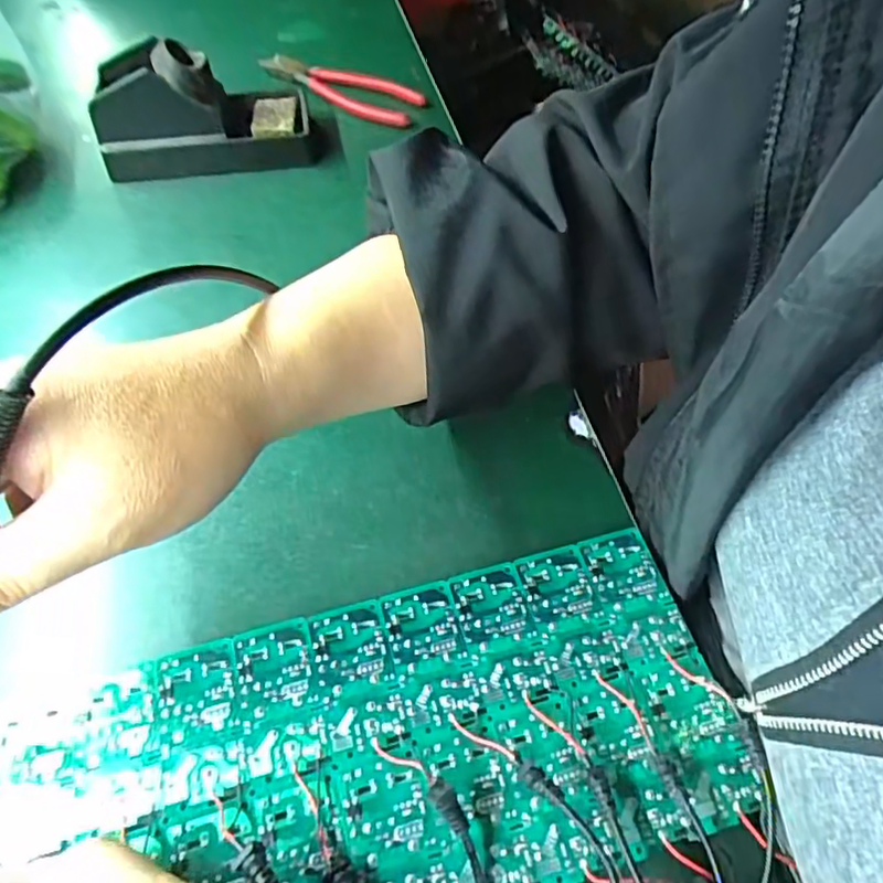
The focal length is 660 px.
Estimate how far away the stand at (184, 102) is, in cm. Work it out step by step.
Opposite edges: (89, 115), (306, 96)
Physical span across the view ≈ 16.6 cm
Span in the image = √((306 − 89)² + (115 − 96)²) = 218 px
Distance = focal length × physical span / span in the image = 660 × 16.6 / 218 = 50.3 cm
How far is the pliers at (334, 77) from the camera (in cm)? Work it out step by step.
Opposite edges: (259, 62), (427, 106)
Physical span across the view ≈ 15.3 cm
Span in the image = √((427 − 259)² + (106 − 62)²) = 174 px
Distance = focal length × physical span / span in the image = 660 × 15.3 / 174 = 58.0 cm
